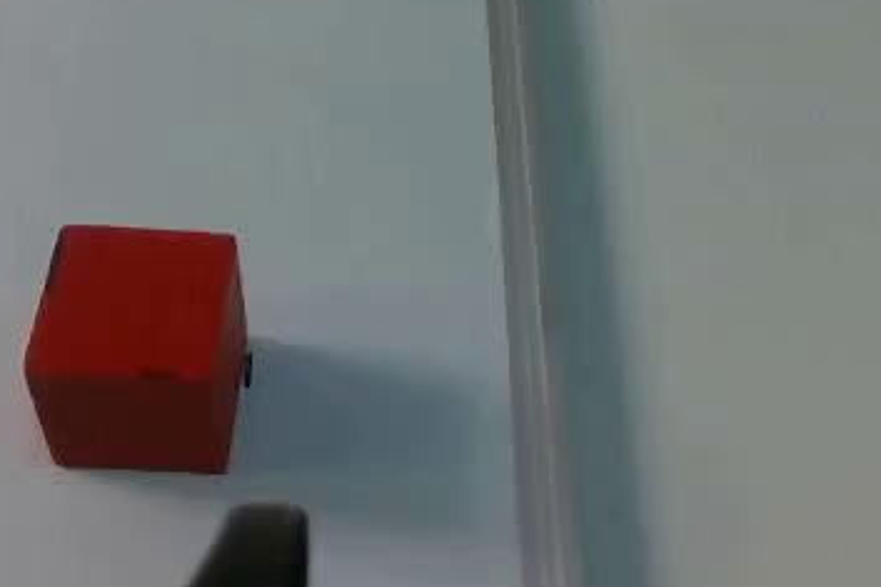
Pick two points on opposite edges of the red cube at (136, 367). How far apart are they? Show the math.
Actual size ≈ 6.7 cm
Edges: (132, 468), (143, 229)
Apparent size = √((143 - 132)² + (468 - 229)²) = 239 px
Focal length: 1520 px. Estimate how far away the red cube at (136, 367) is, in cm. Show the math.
Depth = focal length × actual size / apparent size = 1520 × 6.7 / 239 = 42.6 cm
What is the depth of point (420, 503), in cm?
42.0
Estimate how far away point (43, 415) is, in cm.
40.6
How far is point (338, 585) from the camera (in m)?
0.41
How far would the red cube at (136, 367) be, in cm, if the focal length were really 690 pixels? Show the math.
Depth = focal length × actual size / apparent size = 690 × 6.7 / 239 = 19.3 cm
